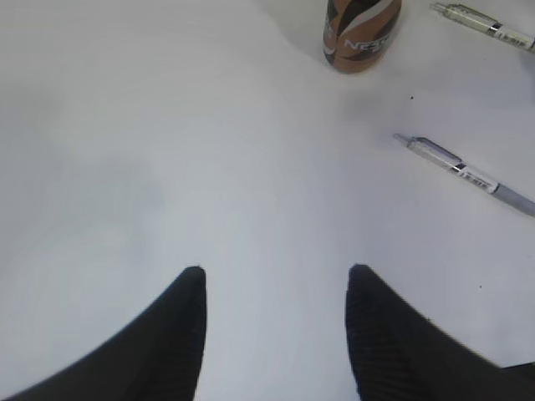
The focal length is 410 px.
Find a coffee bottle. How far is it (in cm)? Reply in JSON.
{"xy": [360, 33], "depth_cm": 31.5}
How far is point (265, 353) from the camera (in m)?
0.363
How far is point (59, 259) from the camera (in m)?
0.386
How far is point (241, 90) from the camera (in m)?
0.396
